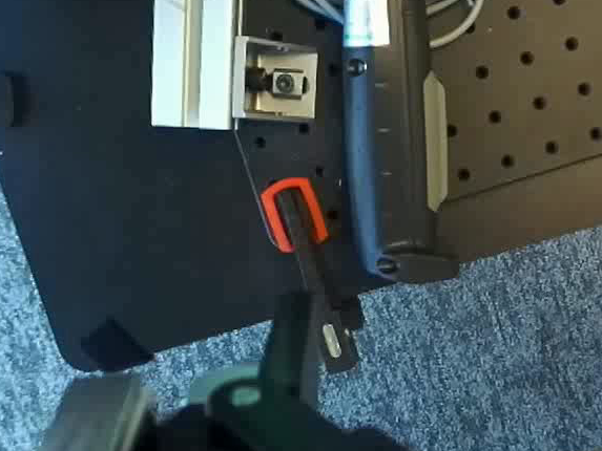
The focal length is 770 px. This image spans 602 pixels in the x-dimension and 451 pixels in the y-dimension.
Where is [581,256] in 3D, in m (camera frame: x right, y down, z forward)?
(0.449, 0.050, 1.193)

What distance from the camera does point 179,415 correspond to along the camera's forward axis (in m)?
0.121

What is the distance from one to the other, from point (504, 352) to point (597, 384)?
0.165 meters

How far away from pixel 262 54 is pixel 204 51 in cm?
3.1

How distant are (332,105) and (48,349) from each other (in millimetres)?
985

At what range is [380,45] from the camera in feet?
1.302

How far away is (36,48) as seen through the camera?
45.7 centimetres

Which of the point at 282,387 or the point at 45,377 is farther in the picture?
the point at 45,377

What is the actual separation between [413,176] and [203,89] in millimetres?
127

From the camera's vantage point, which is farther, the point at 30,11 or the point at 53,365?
the point at 53,365

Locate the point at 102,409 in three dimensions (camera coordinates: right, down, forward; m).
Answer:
(-0.028, 0.027, 0.114)

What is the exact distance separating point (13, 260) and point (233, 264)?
92.3 cm

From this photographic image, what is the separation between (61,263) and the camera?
469 mm

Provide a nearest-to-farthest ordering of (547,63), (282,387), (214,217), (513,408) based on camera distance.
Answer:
(282,387)
(547,63)
(214,217)
(513,408)

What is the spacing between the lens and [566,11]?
416mm

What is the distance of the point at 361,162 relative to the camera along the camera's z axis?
40.6 cm

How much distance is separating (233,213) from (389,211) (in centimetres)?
9.9

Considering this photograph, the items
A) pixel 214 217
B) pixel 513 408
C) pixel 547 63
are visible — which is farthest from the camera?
pixel 513 408

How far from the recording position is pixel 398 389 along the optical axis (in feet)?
4.099

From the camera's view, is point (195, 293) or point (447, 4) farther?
point (195, 293)

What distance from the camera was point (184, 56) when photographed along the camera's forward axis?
0.426 metres

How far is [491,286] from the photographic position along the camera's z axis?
1.210 meters

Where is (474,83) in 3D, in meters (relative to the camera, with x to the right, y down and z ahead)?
(0.098, -0.080, 0.426)
